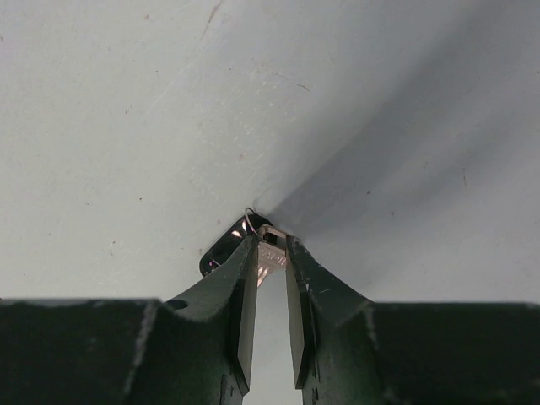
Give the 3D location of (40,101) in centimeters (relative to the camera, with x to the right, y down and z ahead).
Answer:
(-11.2, -5.0, 15.7)

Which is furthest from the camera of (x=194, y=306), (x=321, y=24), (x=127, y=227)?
(x=127, y=227)

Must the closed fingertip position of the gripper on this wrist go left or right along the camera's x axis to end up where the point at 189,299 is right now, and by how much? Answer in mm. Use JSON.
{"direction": "left", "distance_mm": 19}

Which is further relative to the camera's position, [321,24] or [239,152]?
[239,152]

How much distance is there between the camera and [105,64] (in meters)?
0.14

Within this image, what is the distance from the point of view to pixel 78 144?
6.36 inches

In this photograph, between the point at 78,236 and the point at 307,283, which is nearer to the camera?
the point at 307,283

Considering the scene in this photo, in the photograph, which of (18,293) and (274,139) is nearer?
(274,139)

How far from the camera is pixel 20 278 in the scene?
204 mm

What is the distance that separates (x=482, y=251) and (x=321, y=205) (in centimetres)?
7.3

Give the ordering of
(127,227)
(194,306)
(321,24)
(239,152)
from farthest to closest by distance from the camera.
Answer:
1. (127,227)
2. (239,152)
3. (321,24)
4. (194,306)

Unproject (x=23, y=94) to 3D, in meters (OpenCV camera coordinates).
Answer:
(-0.121, -0.053, 0.157)

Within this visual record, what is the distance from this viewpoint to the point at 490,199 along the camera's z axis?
0.445ft

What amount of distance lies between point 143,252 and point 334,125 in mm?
120

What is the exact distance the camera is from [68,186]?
6.76 inches

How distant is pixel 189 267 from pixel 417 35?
14.8 centimetres

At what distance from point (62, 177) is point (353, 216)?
0.15 meters

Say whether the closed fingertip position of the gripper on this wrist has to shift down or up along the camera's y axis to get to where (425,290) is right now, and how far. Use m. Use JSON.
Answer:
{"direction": "down", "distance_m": 0.024}

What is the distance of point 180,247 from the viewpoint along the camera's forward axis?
0.567 feet

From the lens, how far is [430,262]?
0.15 meters

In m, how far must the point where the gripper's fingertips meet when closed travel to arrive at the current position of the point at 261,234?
0.009

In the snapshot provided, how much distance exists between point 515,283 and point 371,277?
63 millimetres

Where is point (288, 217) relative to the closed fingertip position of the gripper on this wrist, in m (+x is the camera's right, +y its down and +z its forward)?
(0.008, -0.011, 0.006)

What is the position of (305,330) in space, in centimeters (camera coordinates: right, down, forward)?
(0.7, 2.7, 7.0)

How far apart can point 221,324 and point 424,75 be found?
4.58 inches

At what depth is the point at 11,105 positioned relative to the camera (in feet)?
0.53

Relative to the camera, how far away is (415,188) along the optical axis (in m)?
0.14
